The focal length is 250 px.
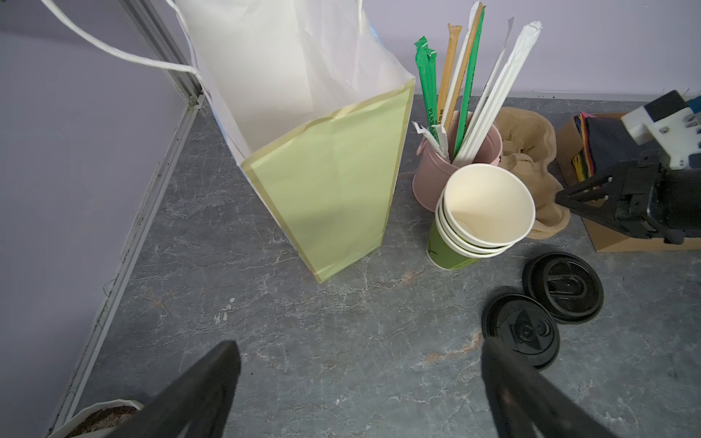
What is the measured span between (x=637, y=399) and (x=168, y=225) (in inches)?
27.18

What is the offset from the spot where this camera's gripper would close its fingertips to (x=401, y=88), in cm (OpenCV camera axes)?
(2.8, -12.0, 4.8)

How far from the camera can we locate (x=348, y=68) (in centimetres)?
21.5

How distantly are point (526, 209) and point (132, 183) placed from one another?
0.61 meters

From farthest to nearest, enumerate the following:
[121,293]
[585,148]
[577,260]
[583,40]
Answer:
[583,40] > [585,148] > [121,293] > [577,260]

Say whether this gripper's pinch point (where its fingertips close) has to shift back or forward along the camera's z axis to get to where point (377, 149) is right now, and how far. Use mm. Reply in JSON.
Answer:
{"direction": "forward", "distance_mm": 85}

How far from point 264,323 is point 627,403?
0.47 meters

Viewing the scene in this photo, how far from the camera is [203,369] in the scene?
76 millimetres

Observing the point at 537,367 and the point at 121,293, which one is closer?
the point at 537,367

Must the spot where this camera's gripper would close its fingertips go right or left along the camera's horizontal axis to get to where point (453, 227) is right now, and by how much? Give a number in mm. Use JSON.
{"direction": "right", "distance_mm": 101}

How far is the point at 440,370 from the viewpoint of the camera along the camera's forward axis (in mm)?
317

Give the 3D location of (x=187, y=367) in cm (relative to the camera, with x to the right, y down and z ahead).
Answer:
(-21.9, 18.6, 32.2)

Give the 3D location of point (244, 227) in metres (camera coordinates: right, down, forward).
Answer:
(-0.181, 0.018, 0.401)

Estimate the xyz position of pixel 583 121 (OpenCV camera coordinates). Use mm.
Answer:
(370, -143, 398)

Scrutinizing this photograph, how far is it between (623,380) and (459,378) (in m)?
0.20

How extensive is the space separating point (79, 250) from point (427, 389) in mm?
530

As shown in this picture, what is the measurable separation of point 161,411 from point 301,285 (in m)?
0.31

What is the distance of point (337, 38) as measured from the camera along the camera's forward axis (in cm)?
21.6

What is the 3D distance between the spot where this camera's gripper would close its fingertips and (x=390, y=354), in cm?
26.4

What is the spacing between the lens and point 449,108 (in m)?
0.33

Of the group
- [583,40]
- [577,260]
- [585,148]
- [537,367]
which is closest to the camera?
[537,367]

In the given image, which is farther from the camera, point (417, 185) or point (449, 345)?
point (417, 185)

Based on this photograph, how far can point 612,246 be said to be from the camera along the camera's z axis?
1.170 feet

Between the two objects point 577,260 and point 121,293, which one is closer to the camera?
point 577,260

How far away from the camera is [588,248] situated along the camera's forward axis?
1.245ft

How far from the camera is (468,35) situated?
0.880 feet

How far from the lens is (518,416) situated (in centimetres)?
7.8
